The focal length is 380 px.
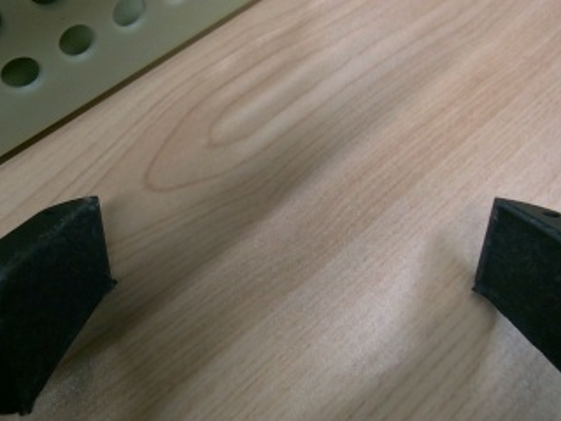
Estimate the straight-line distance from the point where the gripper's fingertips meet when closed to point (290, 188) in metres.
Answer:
0.017

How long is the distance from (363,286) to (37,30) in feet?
0.315

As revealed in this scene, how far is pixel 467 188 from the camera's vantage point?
0.107 m

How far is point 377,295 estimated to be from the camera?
3.75 inches

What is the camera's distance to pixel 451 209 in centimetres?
10.4

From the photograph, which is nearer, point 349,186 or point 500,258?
point 500,258

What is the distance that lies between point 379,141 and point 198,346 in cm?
7.4

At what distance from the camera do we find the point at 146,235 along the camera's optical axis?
0.322 feet

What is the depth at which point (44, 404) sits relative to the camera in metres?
0.083

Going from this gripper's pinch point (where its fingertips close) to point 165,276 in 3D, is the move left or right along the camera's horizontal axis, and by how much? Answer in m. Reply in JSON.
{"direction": "left", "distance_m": 0.033}

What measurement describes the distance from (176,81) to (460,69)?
0.291 feet

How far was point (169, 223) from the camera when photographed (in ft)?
0.326

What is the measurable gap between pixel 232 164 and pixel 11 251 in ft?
0.193

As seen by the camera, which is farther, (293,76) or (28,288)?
(293,76)

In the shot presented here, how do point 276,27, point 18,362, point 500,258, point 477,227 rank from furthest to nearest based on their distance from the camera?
point 276,27, point 477,227, point 500,258, point 18,362

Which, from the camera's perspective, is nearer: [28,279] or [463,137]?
[28,279]

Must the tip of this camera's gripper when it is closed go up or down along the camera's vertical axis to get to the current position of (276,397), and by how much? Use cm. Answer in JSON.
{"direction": "down", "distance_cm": 3.5}

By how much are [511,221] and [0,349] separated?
0.092 meters

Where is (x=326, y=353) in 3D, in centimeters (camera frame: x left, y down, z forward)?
(-1.1, 3.4, 9.0)

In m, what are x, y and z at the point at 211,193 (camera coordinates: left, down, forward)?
(0.019, -0.005, 0.103)

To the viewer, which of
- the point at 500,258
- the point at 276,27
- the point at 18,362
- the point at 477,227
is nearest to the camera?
the point at 18,362

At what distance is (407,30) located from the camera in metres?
0.126

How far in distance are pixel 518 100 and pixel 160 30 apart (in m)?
0.108

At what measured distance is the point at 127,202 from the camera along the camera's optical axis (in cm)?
10.1

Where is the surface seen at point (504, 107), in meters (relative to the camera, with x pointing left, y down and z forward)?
(-0.067, -0.031, 0.117)

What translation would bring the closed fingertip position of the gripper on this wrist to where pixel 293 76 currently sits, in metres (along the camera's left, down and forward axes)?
(0.000, -0.049, 0.004)

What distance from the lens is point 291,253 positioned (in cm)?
9.8
